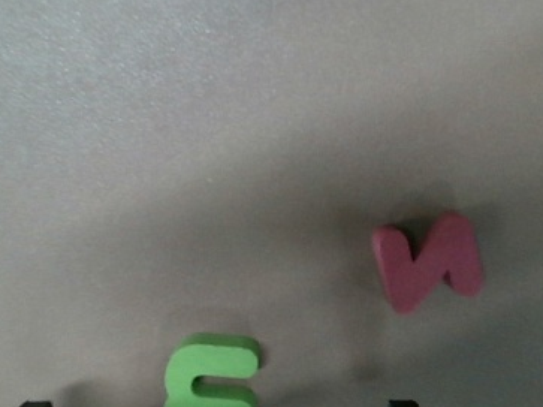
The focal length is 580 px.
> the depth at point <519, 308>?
15.9 centimeters.
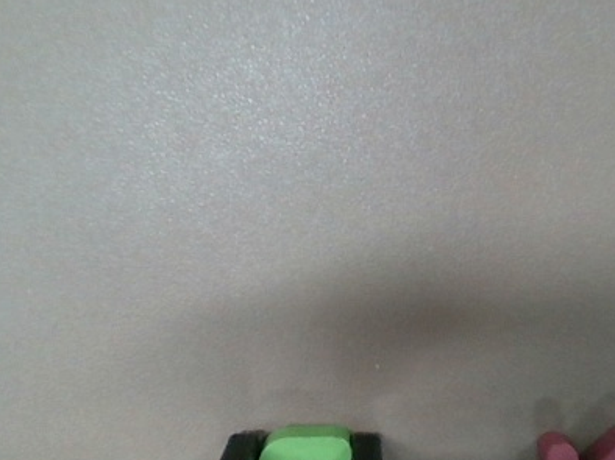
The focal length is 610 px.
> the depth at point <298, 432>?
15.1 centimeters.
